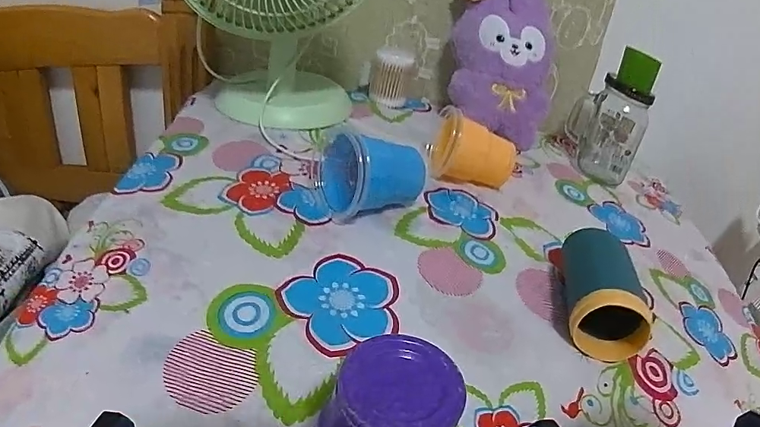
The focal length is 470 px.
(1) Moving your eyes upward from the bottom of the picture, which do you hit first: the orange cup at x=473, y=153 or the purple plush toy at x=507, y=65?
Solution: the orange cup
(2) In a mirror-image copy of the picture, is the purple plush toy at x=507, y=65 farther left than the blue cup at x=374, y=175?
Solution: yes
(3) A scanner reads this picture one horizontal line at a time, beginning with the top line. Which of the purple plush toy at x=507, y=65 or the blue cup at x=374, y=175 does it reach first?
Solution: the purple plush toy
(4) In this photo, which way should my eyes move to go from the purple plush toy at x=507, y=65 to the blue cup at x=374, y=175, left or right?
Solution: left
